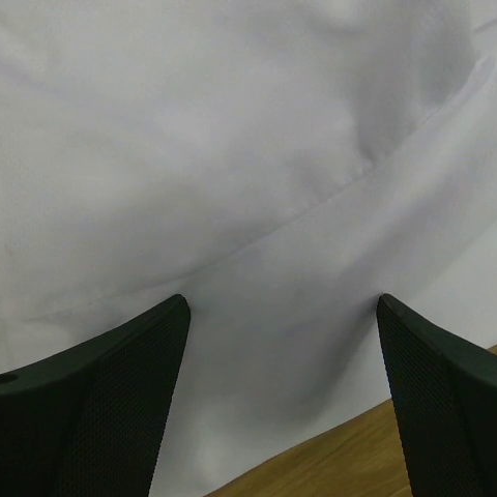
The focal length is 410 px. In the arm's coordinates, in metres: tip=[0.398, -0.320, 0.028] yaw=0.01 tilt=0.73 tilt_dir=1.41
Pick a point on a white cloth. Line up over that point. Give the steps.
White cloth: at (281, 163)
Spot straight below the gripper: (276, 297)
Error right in the picture ~ 0.003 m
Error up in the picture ~ 0.051 m
Picture right, in the arm's axes = (cos(yaw), sin(yaw)) = (cos(0.01), sin(0.01)) = (1.000, 0.010)
Picture up, in the arm's axes = (-sin(yaw), cos(yaw)) = (-0.010, 1.000)
Move = error right * picture right + error up * picture up = 0.003 * (1.000, 0.010) + 0.051 * (-0.010, 1.000) = (0.002, 0.051) m
Target = tip + move = (0.398, -0.320) + (0.002, 0.051) = (0.400, -0.269) m
Length of the move = sqrt(0.002**2 + 0.051**2) = 0.051 m
Lined up before moving (within 0.02 m)? 0.051 >= 0.02, so no
